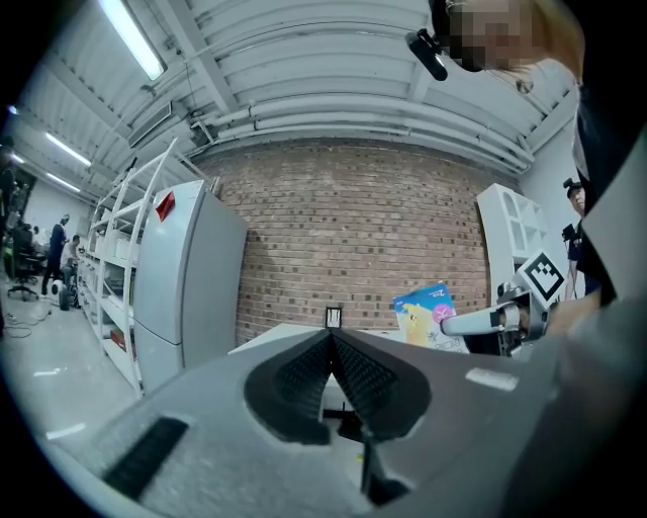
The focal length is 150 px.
Q: distance from camera to pixel 355,231 in centimetres? A rough figure will do. Return JSON.
A: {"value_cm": 116}
Q: If I'm looking through this camera, how far away is pixel 297,274 in centimetres? A rough figure will do. Return JSON.
A: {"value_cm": 112}
Q: Determine the distance from pixel 297,274 to pixel 355,231. Measure in centimetres. A rough figure will do. Return JSON.
A: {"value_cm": 55}
Q: How far is pixel 379,179 from me, looking through this camera in centimetres? A rough figure will do. Return JSON.
A: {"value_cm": 124}
Q: Can you estimate how far pixel 273,286 is from pixel 423,188 in centimetres? A rough figure will do. Return JSON.
A: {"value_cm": 154}
Q: Any idea how far pixel 383,177 is from pixel 313,127 in centimetres? A rough figure will do. Return JSON.
A: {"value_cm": 83}
Q: Tell me the distance from the viewpoint to pixel 313,127. Measure in centimetres. A rough figure will do. Return JSON.
A: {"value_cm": 123}
